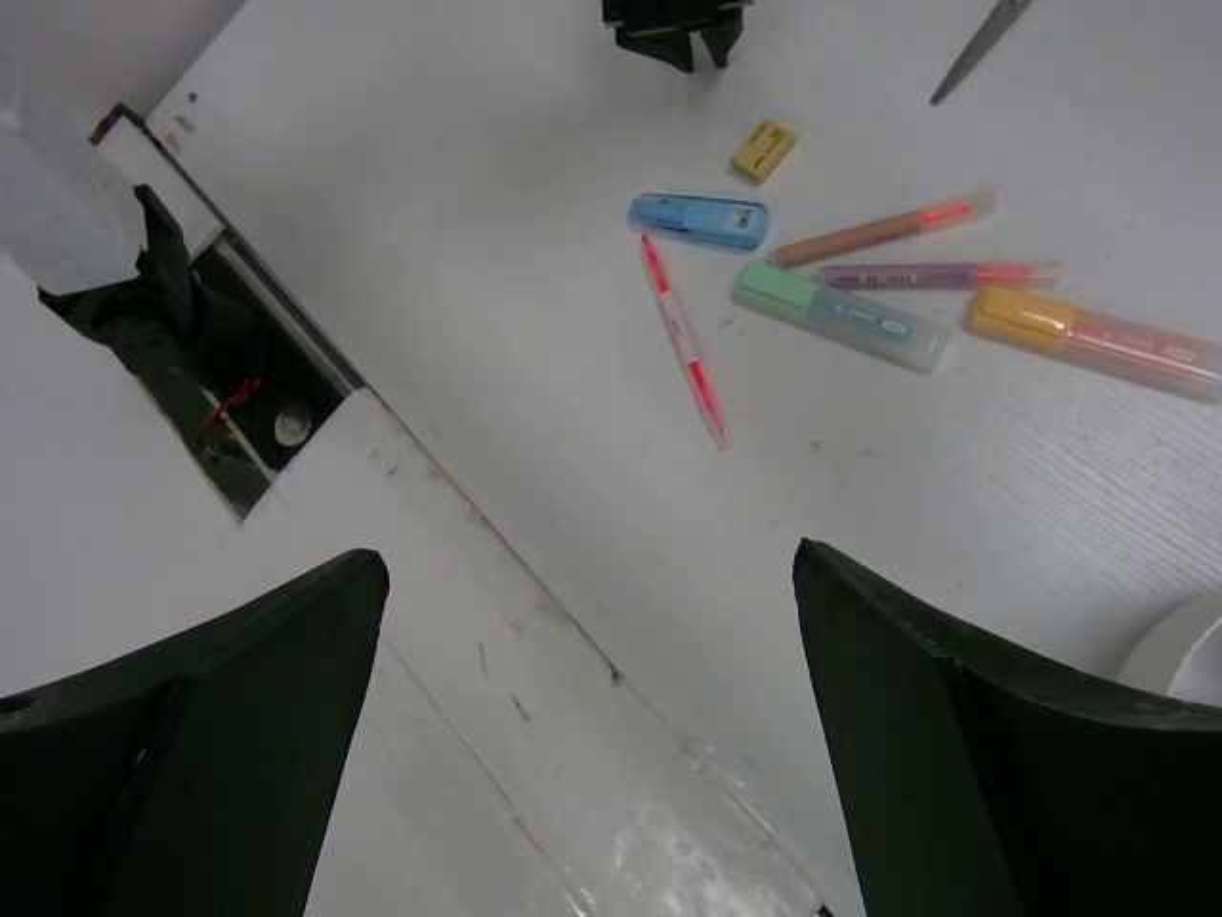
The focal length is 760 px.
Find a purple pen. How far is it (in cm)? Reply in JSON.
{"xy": [1024, 276], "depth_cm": 38.0}
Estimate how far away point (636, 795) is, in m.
0.389
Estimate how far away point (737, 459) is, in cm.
41.2
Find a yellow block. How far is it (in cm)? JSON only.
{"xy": [770, 142], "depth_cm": 43.5}
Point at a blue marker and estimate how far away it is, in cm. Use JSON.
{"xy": [711, 220], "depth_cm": 43.5}
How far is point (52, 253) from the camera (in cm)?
37.9
